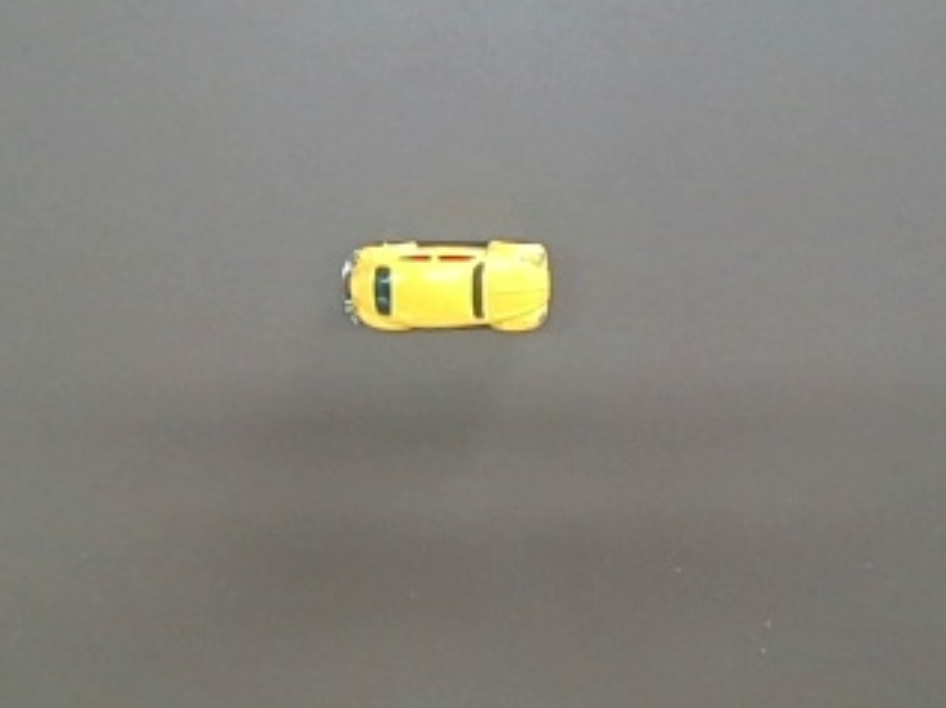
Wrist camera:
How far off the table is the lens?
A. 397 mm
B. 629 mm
B
